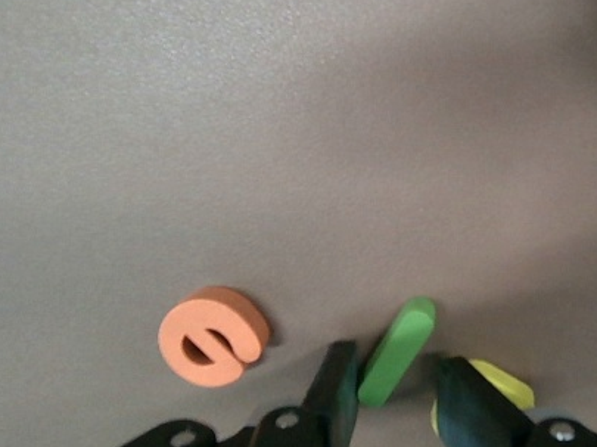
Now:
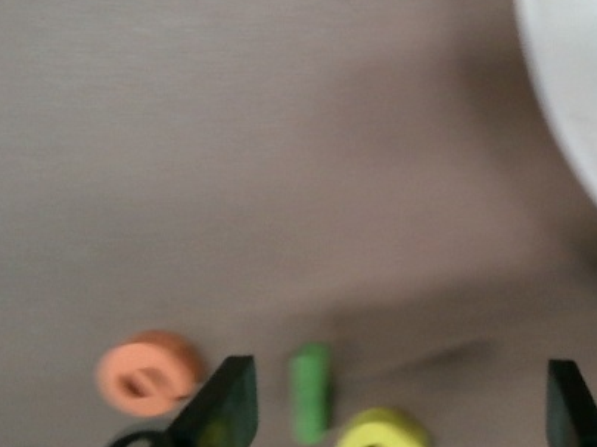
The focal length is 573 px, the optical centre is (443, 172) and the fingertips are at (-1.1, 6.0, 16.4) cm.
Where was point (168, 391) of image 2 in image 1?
[238, 355]
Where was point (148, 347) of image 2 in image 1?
[211, 303]
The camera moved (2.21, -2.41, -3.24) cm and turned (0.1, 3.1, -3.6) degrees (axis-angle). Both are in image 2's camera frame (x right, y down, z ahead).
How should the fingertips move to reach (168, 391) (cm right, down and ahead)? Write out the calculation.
In image 1: (238, 355)
Lens distortion: small
Without the rotation = (238, 355) rotated by (-0.1, -3.1, 3.6) degrees = (191, 346)
Shift in y = 346 - 391 = -45 px
Pixels from centre = 346 - 172 = 174 px
Depth = (focal length * move down - pixels from centre * move ahead) / shift = (573 * (-2.41) - 174 * (-3.24)) / (-45) = (-1380.93 - (-563.76)) / (-45) = -817.17 / (-45) = 18.2 cm
Right of the camera = (x - centre x) * depth / focal length = (168 - 443) * 18.2 / 573 = -8.7 cm
Down from the camera = (y - centre y) * depth / focal length = (391 - 172) * 18.2 / 573 = 7.0 cm
Offset = (right, down, depth) - fingertips = (-8.7, 7.0, 18.2) - (-1.1, 6.0, 16.4) = (-7.6, 1.0, 1.8) cm
Is that point where the fingertips would close? no
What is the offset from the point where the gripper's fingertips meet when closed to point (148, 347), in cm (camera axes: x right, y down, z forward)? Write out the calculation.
In image 1: (211, 303)
Lens distortion: small
Without the rotation = (211, 303) rotated by (-0.1, -3.1, 3.6) degrees = (166, 291)
Shift in y = 291 - 347 = -56 px
Pixels from centre = 291 - 172 = 119 px
Depth = (focal length * move down - pixels from centre * move ahead) / shift = (573 * (-2.41) - 119 * (-3.24)) / (-56) = (-1380.93 - (-385.56)) / (-56) = -995.37 / (-56) = 17.8 cm
Right of the camera ≈ -9.3 cm
Down from the camera ≈ 5.5 cm
Offset = (right, down, depth) - fingertips = (-9.3, 5.5, 17.8) - (-1.1, 6.0, 16.4) = (-8.2, -0.5, 1.4) cm
Is that point where the fingertips would close? no
